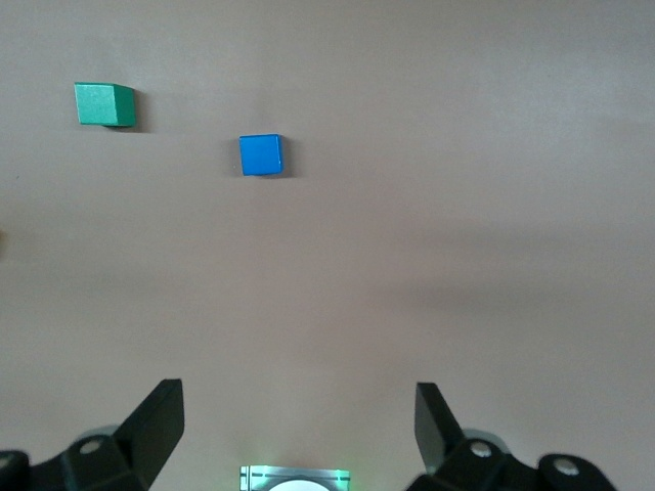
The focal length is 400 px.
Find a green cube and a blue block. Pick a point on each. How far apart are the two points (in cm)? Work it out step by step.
Green cube: pixel (105, 104), depth ≈ 48.7 cm
Blue block: pixel (262, 159), depth ≈ 51.6 cm
Gap in the image plane ≈ 20.0 cm
Depth gap = 51.6 - 48.7 = 2.9 cm
Straight-line distance = √(gap in the image plane² + depth gap²) = √(20.0² + 2.9²) = 20.2 cm
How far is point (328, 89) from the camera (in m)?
0.533
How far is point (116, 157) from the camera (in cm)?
55.3
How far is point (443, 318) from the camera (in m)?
0.627
